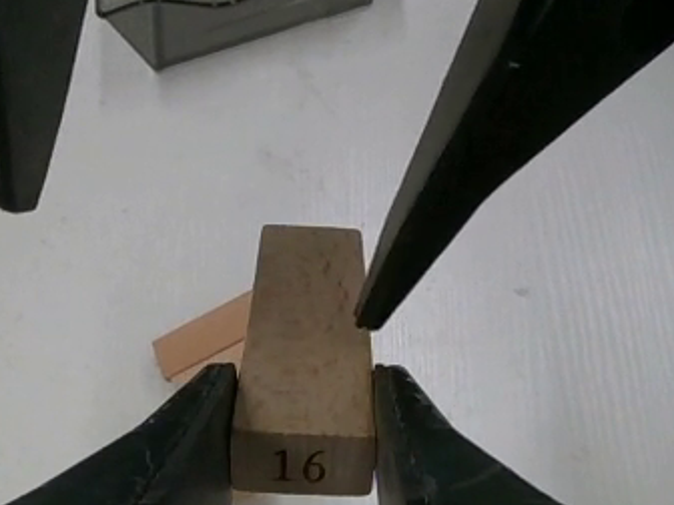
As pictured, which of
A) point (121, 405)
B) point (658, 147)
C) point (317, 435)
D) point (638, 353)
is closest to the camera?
point (317, 435)

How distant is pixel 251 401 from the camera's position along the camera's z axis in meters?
0.12

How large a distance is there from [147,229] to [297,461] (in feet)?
1.19

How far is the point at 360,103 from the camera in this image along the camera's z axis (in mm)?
470

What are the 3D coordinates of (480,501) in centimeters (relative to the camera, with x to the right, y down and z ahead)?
(1.4, 2.5, 7.8)

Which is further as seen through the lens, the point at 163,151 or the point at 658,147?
the point at 163,151

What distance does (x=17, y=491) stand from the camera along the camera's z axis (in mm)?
438

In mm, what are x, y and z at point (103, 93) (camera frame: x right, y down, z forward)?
(-156, -106, 530)

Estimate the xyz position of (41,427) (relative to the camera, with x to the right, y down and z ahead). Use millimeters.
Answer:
(-172, 102, 449)

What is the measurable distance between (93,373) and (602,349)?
0.923 ft

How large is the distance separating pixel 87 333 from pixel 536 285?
0.26 m

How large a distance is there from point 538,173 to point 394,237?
313 mm

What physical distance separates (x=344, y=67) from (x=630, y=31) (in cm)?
40.0

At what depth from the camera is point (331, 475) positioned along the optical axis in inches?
3.51

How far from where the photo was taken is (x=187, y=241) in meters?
0.47

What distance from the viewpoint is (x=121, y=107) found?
20.49 inches

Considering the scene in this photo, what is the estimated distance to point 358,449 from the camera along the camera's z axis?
3.83 inches

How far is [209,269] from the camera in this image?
0.46 metres

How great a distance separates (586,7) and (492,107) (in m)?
0.02

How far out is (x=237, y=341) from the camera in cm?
41.9

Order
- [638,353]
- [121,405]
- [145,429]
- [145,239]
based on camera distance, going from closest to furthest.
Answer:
[145,429]
[638,353]
[121,405]
[145,239]

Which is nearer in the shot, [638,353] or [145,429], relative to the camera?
[145,429]

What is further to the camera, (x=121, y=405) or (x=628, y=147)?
(x=121, y=405)
